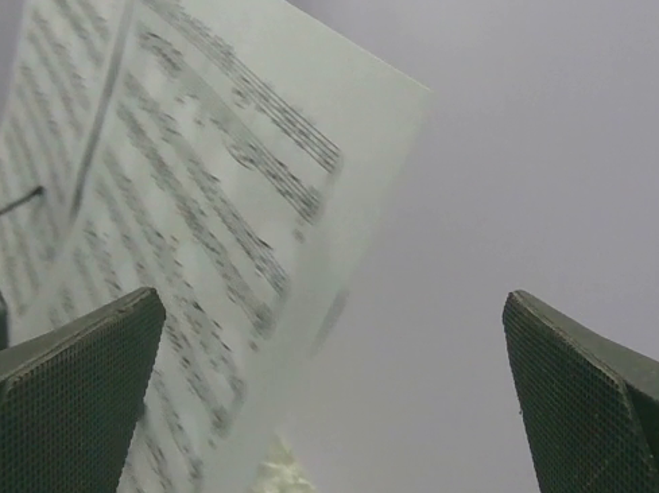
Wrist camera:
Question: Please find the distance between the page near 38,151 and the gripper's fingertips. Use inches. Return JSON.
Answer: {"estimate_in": 13.1}

